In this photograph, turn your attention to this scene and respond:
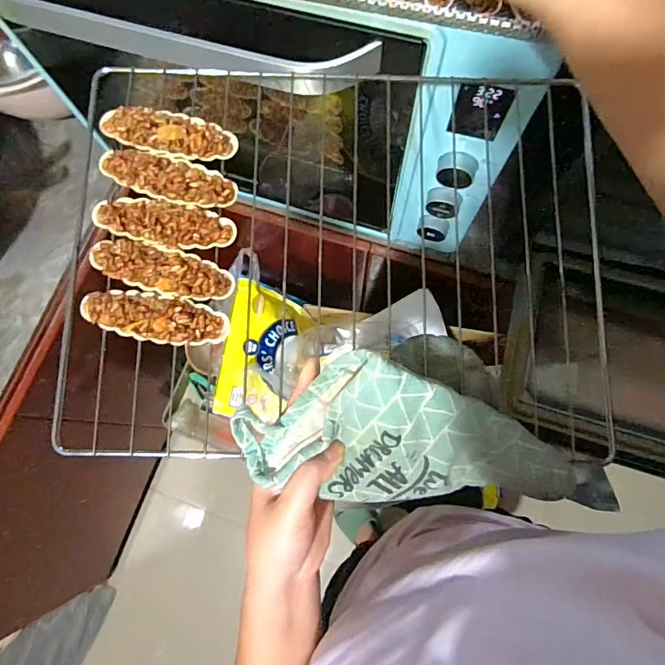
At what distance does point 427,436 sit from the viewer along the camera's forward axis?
288 millimetres

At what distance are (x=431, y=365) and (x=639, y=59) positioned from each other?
214 millimetres

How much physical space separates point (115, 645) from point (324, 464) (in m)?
1.63

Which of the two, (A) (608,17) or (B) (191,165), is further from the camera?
(B) (191,165)

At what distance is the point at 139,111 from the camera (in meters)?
0.32

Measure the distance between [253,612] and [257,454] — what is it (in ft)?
0.41

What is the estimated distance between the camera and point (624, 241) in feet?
2.12

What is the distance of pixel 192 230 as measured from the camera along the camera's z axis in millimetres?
311

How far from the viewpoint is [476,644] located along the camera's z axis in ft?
0.81

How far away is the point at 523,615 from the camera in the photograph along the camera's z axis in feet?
0.80

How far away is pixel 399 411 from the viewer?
0.28m

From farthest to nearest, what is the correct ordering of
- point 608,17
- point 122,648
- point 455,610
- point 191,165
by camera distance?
point 122,648 → point 191,165 → point 455,610 → point 608,17

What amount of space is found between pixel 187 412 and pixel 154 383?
23.6 cm

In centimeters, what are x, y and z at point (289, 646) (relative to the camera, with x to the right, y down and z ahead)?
(-3.2, 22.7, 32.2)

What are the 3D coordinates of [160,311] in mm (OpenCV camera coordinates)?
(-119, -15, 296)

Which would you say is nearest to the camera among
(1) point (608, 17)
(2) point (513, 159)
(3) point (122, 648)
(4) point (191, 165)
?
(1) point (608, 17)

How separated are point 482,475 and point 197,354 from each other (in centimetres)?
84.5

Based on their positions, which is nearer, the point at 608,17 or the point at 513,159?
the point at 608,17

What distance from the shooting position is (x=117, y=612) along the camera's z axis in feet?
4.71

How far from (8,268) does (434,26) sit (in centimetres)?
79.9

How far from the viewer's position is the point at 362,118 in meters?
0.76

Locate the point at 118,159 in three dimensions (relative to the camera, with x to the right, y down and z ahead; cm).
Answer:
(-16.1, -13.0, 31.6)

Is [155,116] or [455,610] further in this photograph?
[155,116]
